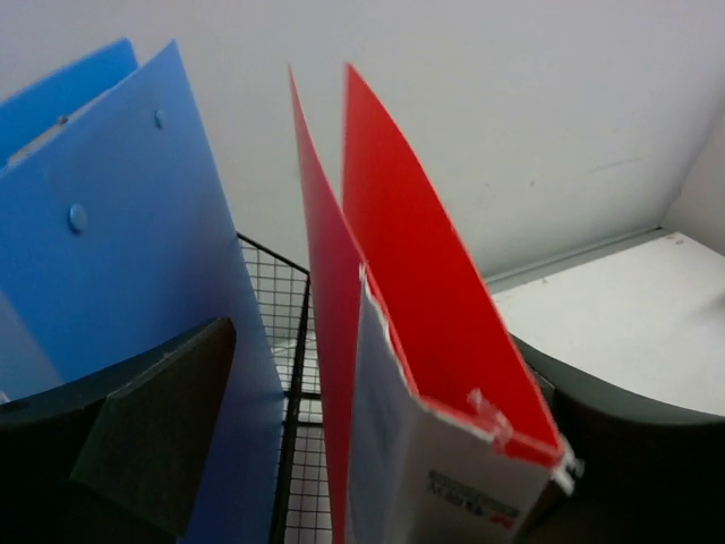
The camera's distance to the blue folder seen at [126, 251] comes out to 0.135 m.
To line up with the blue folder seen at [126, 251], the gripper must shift left.
